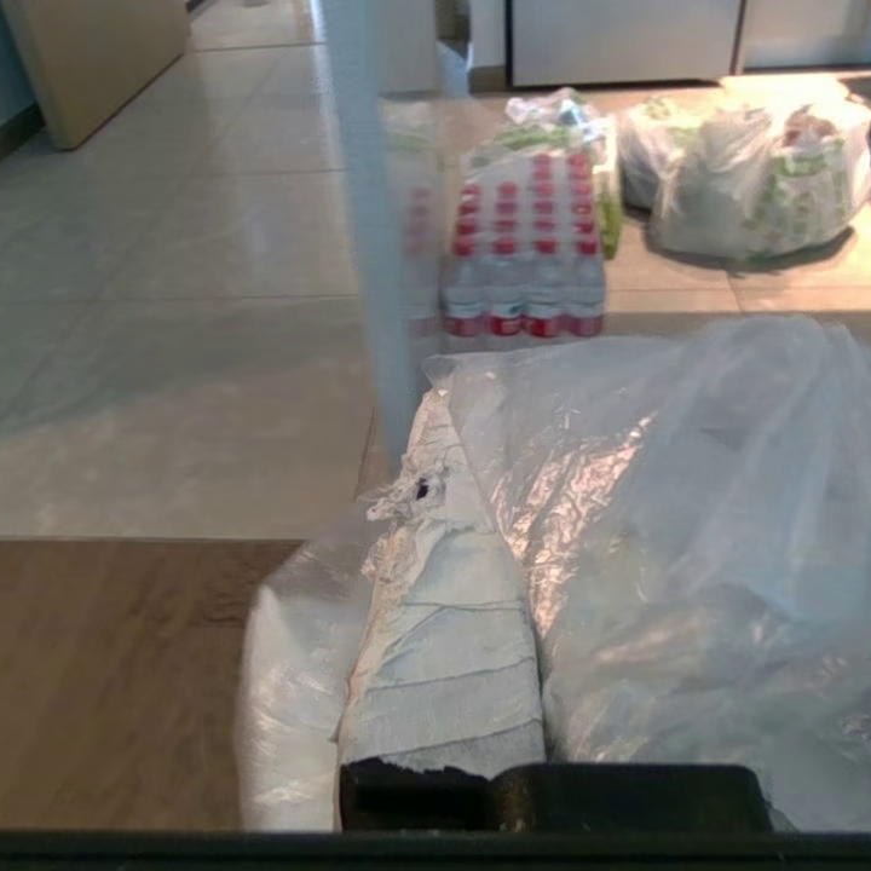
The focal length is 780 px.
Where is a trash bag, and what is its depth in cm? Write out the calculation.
Position in the image: (771, 179)
Opposite edges: (756, 107), (765, 255)
Size in the image = sqrt((765 - 756)**2 + (255 - 107)**2) = 148 px
Real size ~ 27.3 cm
Depth = focal length * real size / size in the image = 780 * 27.3 / 148 = 143.9 cm
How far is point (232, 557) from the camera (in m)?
1.010
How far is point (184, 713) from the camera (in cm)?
84.7
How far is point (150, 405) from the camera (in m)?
1.270
